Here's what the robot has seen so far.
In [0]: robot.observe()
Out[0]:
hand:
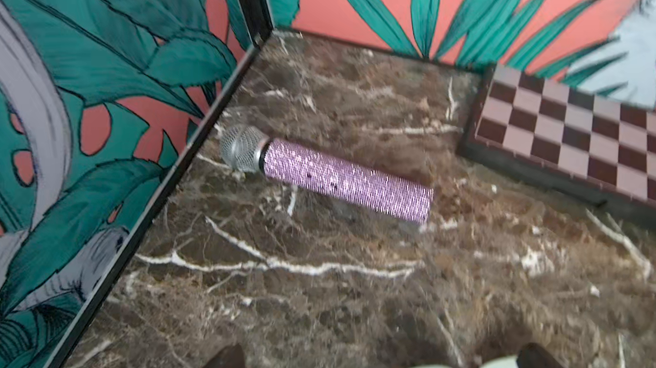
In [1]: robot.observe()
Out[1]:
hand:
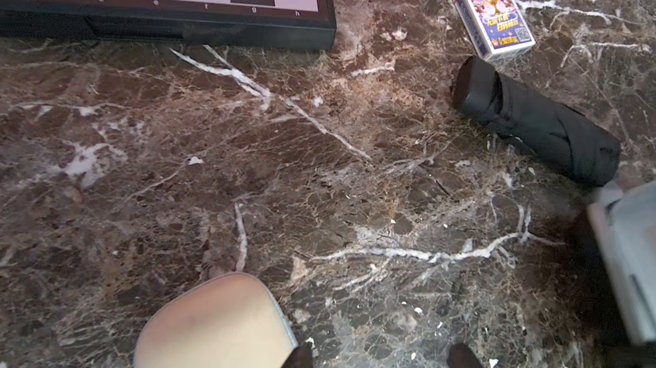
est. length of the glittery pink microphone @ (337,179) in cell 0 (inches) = 9.0
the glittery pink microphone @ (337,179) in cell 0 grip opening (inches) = 1.5
